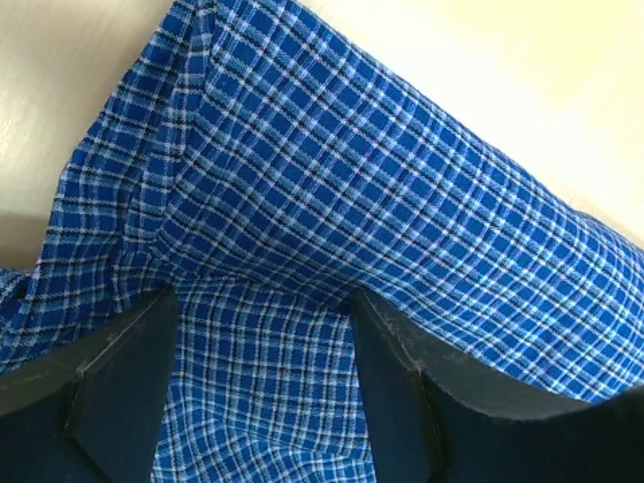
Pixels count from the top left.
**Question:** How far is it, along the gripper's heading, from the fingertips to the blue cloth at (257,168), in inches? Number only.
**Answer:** 0.7

